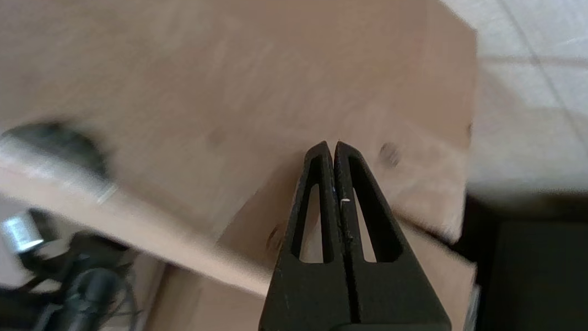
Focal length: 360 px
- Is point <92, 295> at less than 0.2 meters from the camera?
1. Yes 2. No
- 2
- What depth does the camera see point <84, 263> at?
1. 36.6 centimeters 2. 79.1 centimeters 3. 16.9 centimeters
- 1
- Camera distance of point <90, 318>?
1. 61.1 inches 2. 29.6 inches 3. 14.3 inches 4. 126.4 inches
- 3
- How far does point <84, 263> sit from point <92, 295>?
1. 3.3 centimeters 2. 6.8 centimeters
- 1
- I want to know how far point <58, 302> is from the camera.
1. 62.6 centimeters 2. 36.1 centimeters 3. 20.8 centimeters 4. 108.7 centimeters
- 2
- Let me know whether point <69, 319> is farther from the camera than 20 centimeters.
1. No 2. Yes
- 2
